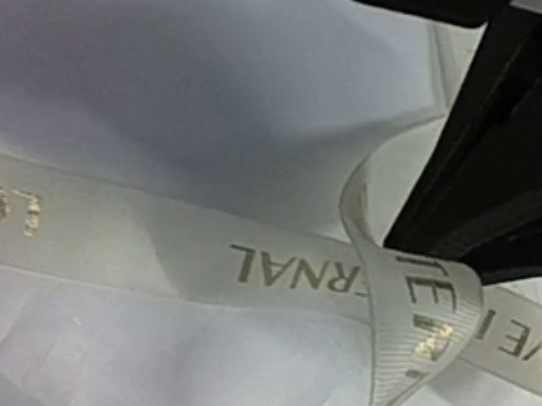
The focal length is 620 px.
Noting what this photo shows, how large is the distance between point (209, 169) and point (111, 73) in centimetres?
3.6

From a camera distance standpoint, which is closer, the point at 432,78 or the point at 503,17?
the point at 503,17

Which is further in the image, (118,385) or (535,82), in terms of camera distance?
(118,385)

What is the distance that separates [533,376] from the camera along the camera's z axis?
0.182m

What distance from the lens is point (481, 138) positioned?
12.2cm

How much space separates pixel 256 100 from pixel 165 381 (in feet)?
0.270

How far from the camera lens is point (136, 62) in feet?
0.525

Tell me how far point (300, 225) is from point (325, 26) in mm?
71

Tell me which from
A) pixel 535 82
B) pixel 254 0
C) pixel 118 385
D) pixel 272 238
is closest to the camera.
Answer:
pixel 535 82

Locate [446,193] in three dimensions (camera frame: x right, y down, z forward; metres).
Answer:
(0.038, -0.002, 0.132)

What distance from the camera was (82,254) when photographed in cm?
14.2

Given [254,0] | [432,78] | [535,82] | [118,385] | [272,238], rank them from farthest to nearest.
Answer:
[432,78] > [254,0] > [272,238] > [118,385] > [535,82]

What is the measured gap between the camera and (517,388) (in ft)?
0.636

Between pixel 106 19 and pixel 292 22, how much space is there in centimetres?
6.3

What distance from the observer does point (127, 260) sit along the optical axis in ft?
0.480

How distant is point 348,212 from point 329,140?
0.024 metres

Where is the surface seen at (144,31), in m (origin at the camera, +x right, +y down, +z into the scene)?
(-0.036, -0.046, 0.164)

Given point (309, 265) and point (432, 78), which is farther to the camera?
point (432, 78)

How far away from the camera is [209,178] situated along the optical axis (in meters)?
0.163

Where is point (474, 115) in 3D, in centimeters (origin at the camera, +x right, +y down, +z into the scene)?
(4.2, -1.8, 12.1)

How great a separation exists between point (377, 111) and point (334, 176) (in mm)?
32

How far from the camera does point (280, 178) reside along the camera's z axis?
0.571ft

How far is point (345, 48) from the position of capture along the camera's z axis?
0.200 metres
